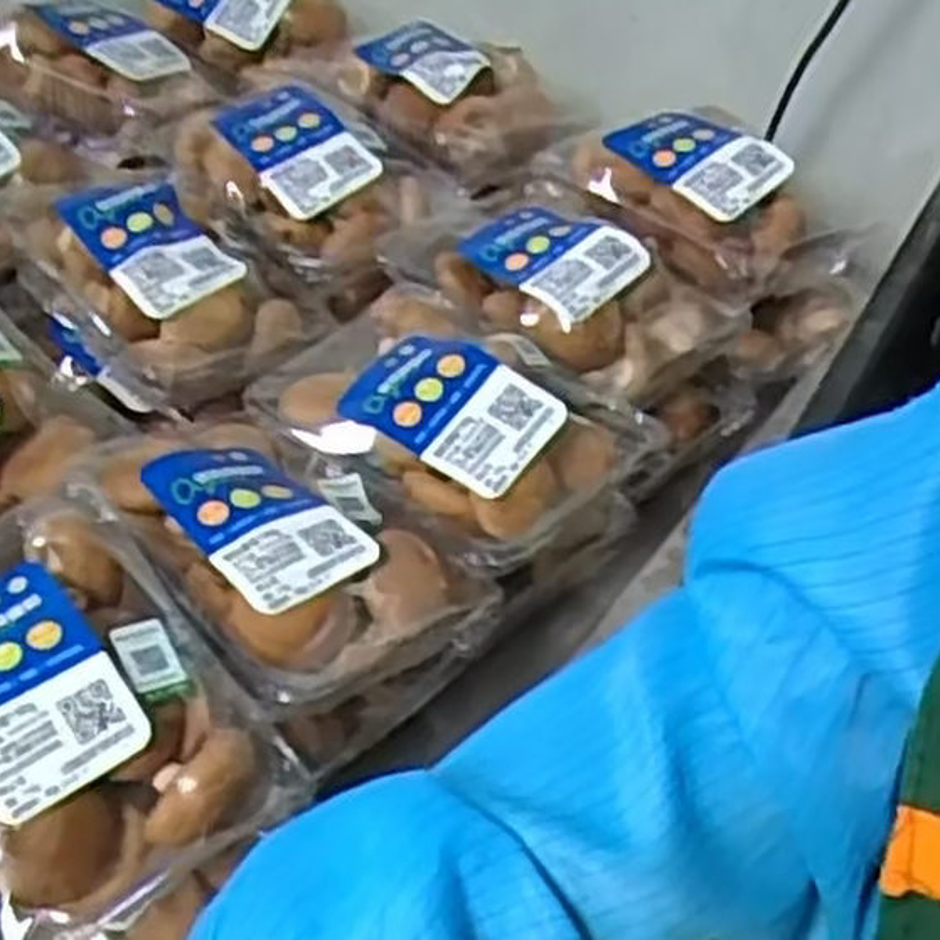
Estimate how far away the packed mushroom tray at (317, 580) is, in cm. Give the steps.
Edge pixels: (114, 441), (417, 664)
Physical span: about 16.8 cm
Apparent span = sqrt((417 - 114)^2 + (664 - 441)^2) = 376 px
Focal length: about 1300 px
Distance from the camera = focal length * physical span / apparent span = 1300 * 16.8 / 376 = 58.1 cm
